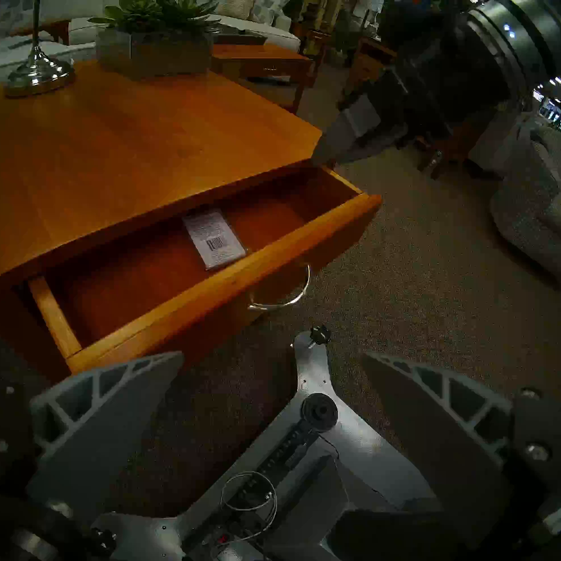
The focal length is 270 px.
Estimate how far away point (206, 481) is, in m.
0.61
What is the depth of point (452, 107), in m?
0.17
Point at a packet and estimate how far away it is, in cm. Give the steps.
Position in the image: (214, 242)
Endpoints: (195, 246), (230, 227)
Size in the image = √((230 - 195)² + (246 - 227)²) = 40 px
Actual size ≈ 5.8 cm
Distance from the camera = focal length · actual size / size in the image = 270 · 5.8 / 40 = 39.1 cm
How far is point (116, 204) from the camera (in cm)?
25.6
